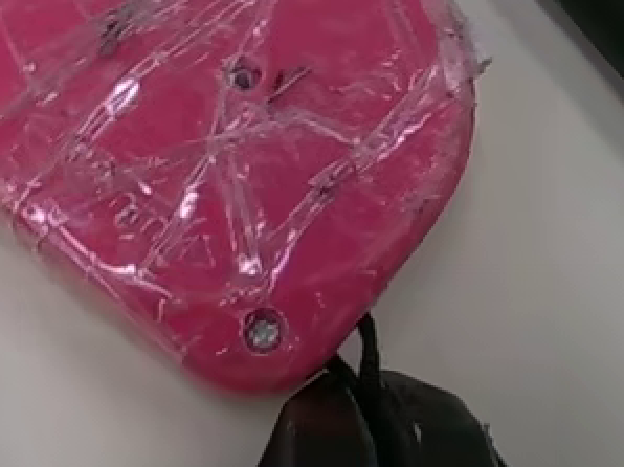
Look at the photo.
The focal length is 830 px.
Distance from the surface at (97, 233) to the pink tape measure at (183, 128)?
1.5 cm.
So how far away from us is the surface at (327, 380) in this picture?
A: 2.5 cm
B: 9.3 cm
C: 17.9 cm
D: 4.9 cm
B
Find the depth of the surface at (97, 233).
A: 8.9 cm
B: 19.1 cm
A
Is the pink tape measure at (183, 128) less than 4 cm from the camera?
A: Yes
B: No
B
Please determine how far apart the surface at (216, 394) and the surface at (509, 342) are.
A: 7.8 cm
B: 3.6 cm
B
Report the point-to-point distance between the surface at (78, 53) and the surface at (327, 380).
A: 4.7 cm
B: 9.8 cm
A
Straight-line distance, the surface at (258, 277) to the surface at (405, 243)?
1.7 cm.
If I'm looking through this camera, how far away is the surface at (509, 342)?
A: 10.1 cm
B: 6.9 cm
A
